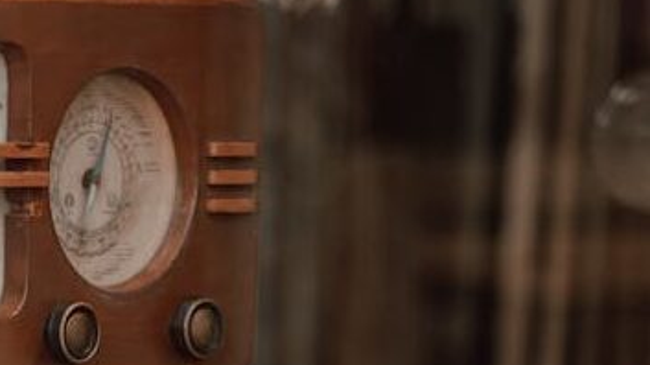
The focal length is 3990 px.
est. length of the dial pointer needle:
0.3 ft.
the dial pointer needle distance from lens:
10.2 ft.
